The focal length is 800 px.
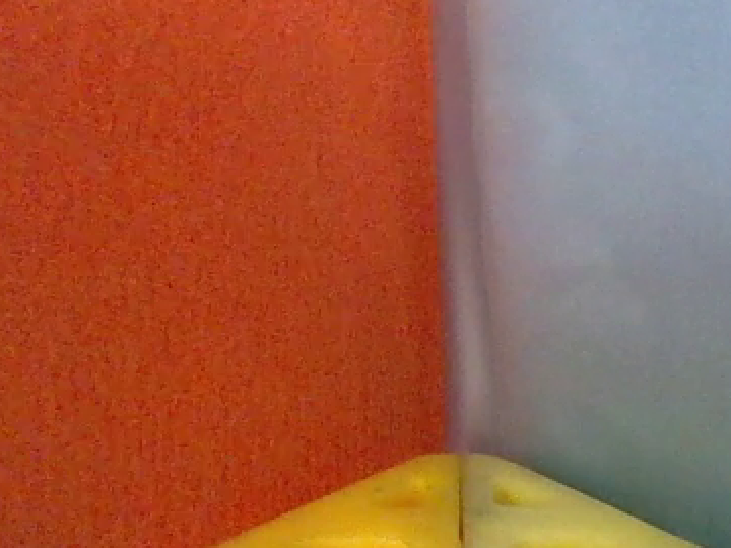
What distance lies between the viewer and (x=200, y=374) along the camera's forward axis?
0.09 m

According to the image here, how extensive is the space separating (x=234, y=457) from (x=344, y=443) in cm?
1.3

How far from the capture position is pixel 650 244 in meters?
0.07

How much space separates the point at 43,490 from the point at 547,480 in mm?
50

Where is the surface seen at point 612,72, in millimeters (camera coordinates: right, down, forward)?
(24, -20, 75)

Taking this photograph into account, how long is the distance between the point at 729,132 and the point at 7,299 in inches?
2.71

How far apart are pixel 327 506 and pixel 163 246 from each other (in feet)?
0.10

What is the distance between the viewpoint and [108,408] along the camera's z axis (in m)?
0.08

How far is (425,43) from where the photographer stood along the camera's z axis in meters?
0.09

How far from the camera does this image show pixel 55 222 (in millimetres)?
81

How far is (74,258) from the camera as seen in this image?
0.268 feet

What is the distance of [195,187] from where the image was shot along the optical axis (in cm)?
8.6

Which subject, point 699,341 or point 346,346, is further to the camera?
point 346,346

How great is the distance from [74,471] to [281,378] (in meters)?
0.02

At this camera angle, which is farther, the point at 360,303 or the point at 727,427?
the point at 360,303

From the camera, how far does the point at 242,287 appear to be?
8.8 centimetres

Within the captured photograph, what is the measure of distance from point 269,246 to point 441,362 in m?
0.03

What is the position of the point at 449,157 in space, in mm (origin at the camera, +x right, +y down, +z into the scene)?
(10, -14, 95)

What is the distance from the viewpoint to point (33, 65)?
79 millimetres

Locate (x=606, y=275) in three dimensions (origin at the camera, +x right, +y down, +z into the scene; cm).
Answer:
(2.5, 0.0, 8.0)

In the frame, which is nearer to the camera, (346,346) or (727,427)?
(727,427)
